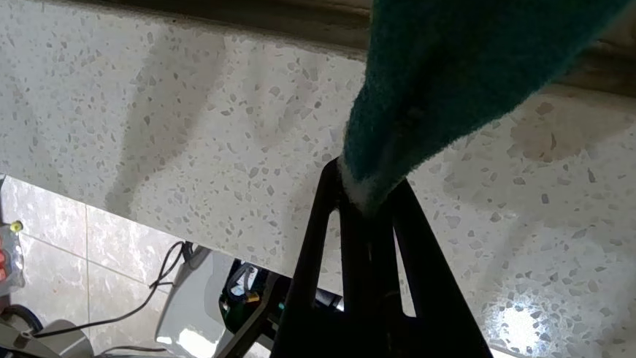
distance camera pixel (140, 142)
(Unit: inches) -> It's about 8.7 in away.
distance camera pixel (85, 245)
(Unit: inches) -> It's about 59.1 in away.
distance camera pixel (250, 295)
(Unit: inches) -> It's about 39.6 in away.
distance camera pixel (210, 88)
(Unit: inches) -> It's about 7.8 in away.
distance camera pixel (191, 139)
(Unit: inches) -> It's about 8.2 in away.
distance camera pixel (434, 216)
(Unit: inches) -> It's about 7.0 in away.
